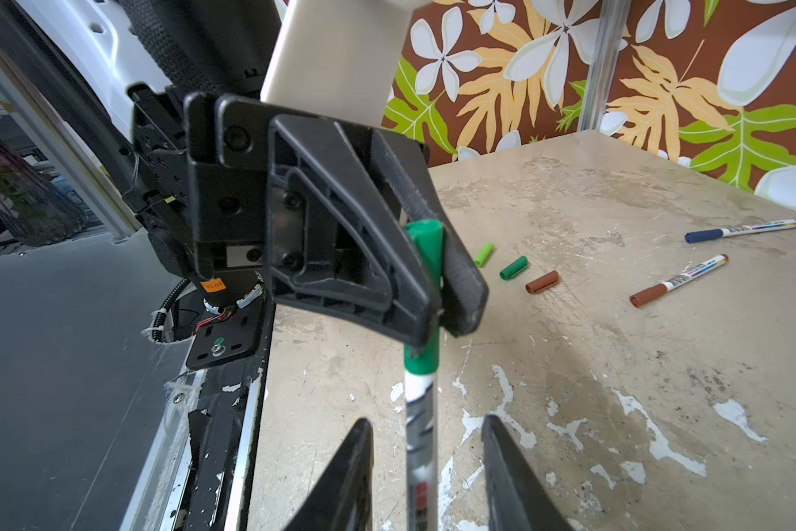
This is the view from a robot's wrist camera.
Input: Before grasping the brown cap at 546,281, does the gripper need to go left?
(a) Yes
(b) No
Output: b
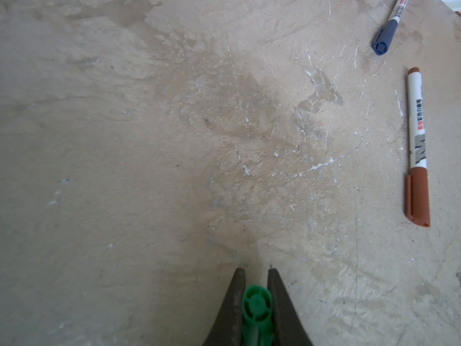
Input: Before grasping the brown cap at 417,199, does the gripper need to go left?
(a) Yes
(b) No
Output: b
